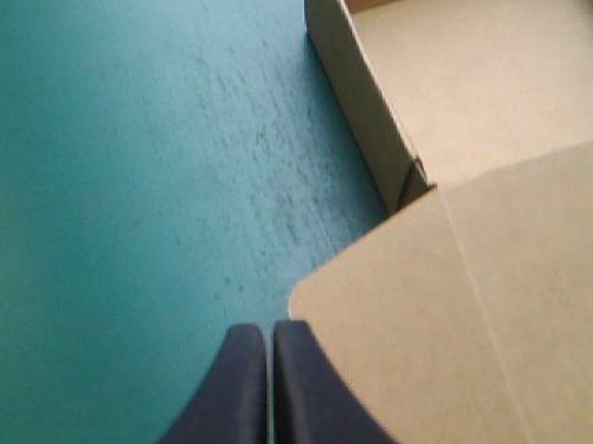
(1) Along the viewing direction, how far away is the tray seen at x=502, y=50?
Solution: From where the picture was taken, the tray seen at x=502, y=50 is about 0.517 metres away.
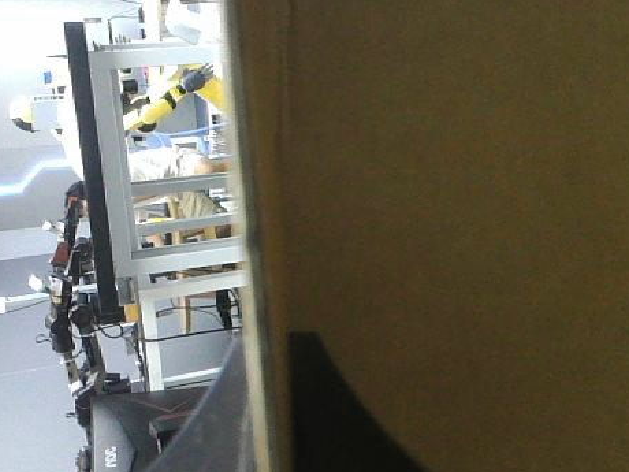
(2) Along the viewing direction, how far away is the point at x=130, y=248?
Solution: From where the picture was taken, the point at x=130, y=248 is about 1.863 metres away.
